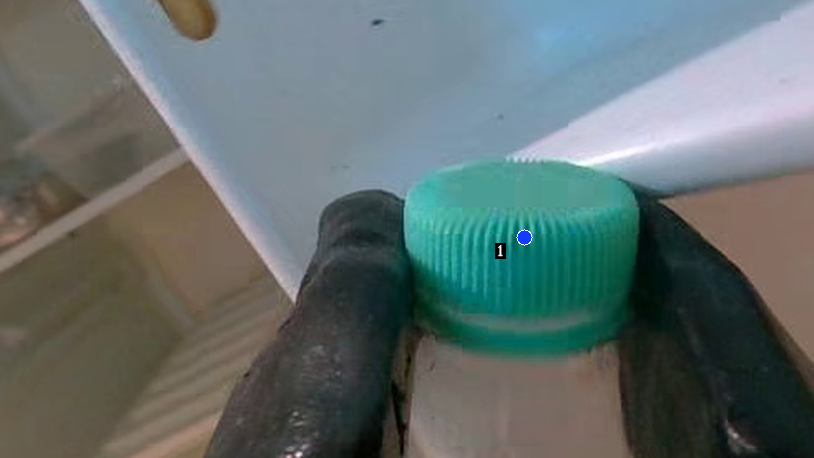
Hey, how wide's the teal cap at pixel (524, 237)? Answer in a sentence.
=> For the teal cap at pixel (524, 237), the width is 27 mm.
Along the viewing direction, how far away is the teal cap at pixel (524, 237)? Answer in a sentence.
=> The distance between the lens and the teal cap at pixel (524, 237) is 73 mm.
